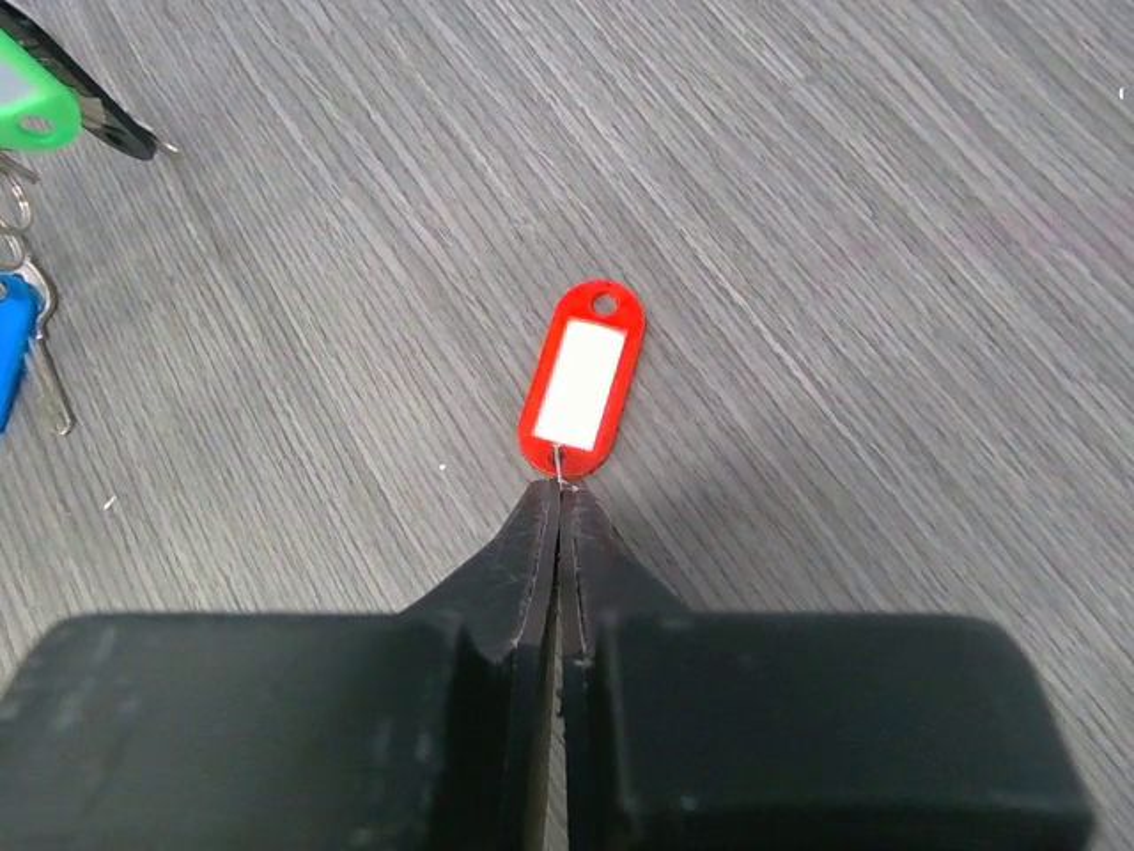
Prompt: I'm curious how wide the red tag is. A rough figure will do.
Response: Roughly 2 cm.

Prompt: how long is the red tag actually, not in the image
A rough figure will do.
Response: Roughly 5 cm.

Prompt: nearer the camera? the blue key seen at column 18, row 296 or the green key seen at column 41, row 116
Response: The green key.

